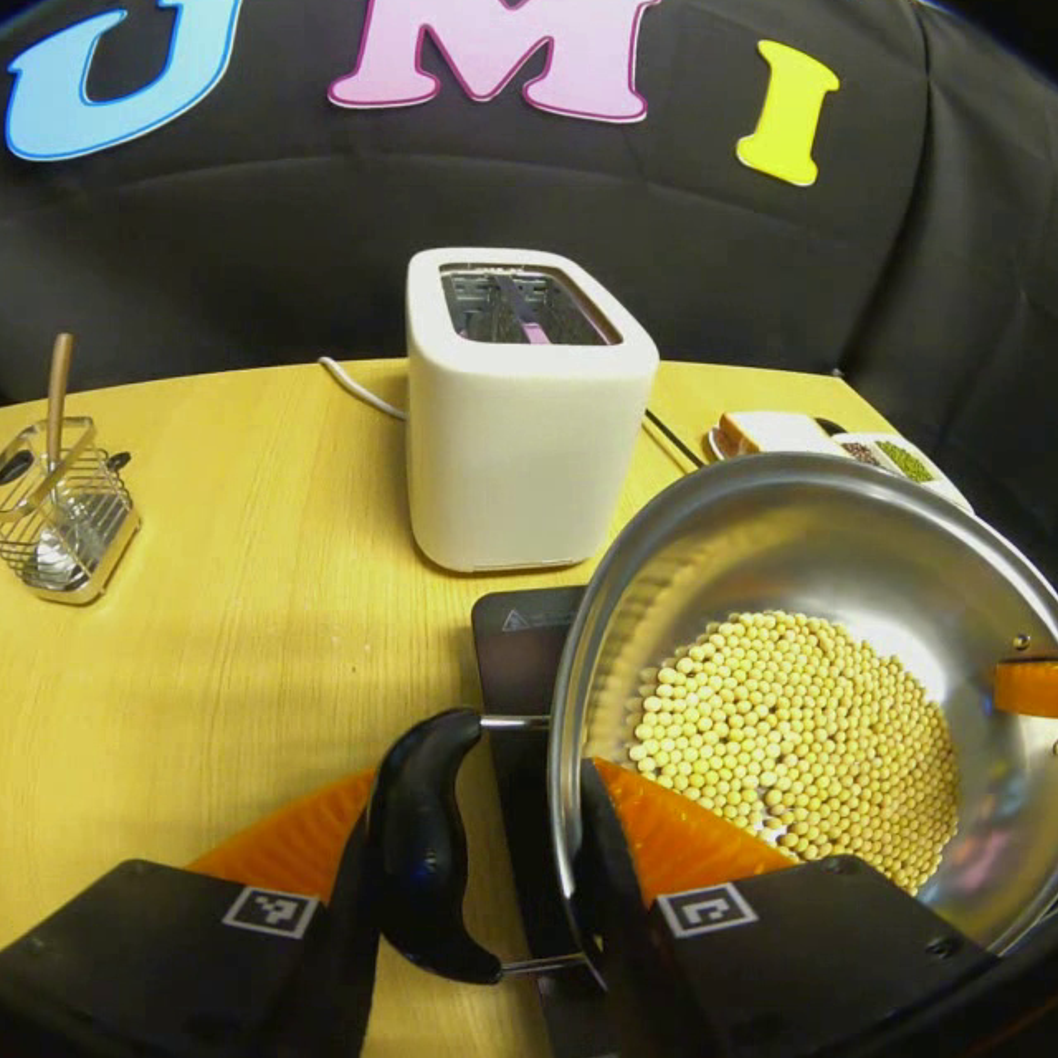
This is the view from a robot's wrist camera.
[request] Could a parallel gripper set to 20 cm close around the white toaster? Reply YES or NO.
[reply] YES.
